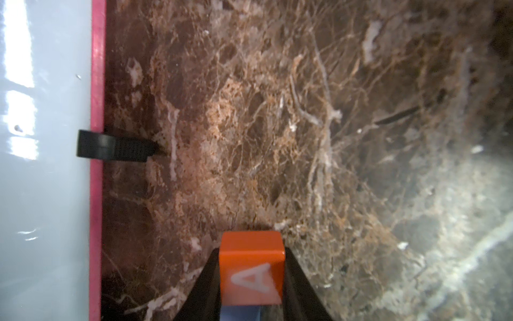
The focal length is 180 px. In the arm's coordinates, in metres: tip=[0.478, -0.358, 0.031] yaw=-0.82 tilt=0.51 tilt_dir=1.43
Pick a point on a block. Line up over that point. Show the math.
Block: at (252, 251)
Going straight down, the gripper lands at: (252, 257)
Error right in the image ≈ 0.004 m
Error up in the image ≈ 0.011 m
Image right, in the arm's axes = (cos(yaw), sin(yaw)) = (cos(-0.82), sin(-0.82)) = (0.682, -0.731)
Image up, in the arm's axes = (-sin(yaw), cos(yaw)) = (0.731, 0.682)
Move = error right · image right + error up · image up = 0.004 · (0.682, -0.731) + 0.011 · (0.731, 0.682) = (0.011, 0.005) m
Goal = tip + move = (0.478, -0.358) + (0.011, 0.005) = (0.489, -0.353) m
Length of the move = √(0.011² + 0.005²) = 0.012 m
Already lined up (within 0.02 m)? 0.012 < 0.02, so yes
